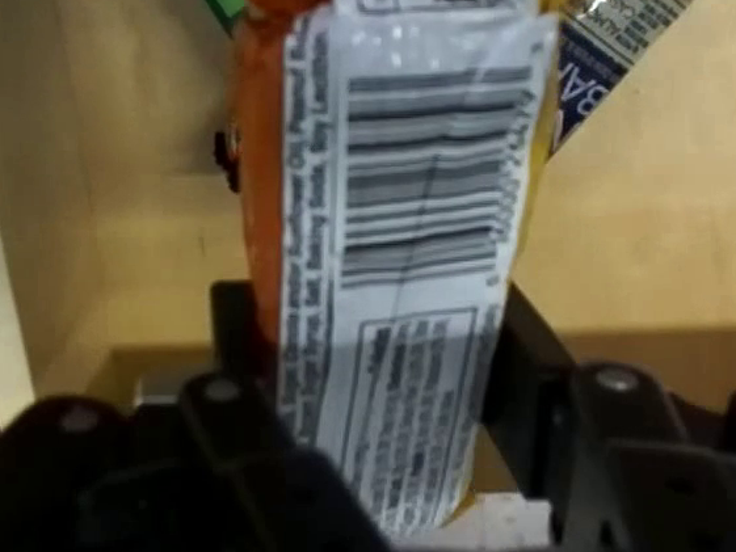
In camera coordinates, point (104,87) has a depth of 31.3 cm.
Measured from the camera, point (650,244) is 34.8 cm away.
The depth of point (307,306) is 14.2 cm.
The camera is separated from point (310,357) by 14.7 cm.
The 3D distance between point (650,244) and point (307,306) comes to 23.0 cm.
In this image, the depth of point (605,216) is roughly 34.3 cm.
